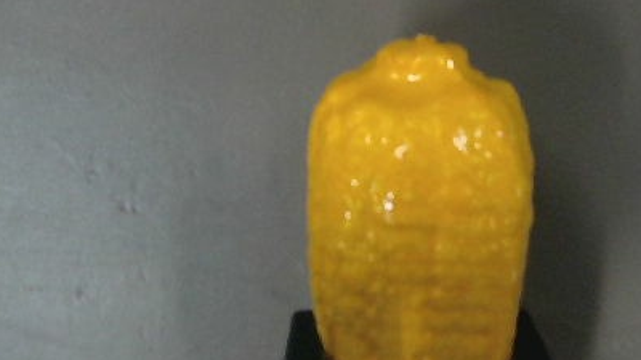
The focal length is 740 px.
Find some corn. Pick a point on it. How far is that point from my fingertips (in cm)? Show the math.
Where the fingertips would meet: pixel (410, 359), depth ≈ 16.0 cm
Corn: pixel (419, 215), depth ≈ 12.8 cm
Forward = object depth − fingertip depth = 12.8 − 16.0 = -3.2 cm
Right of the fingertips ≈ -0.1 cm
Down from the fingertips ≈ -3.7 cm
Straight-line distance = √(forward² + right² + down²) = √((-3.2)² + (-0.1)² + (-3.7)²) = 4.9 cm
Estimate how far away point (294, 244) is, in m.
0.178
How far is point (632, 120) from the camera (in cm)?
17.1
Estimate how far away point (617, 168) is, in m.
0.174
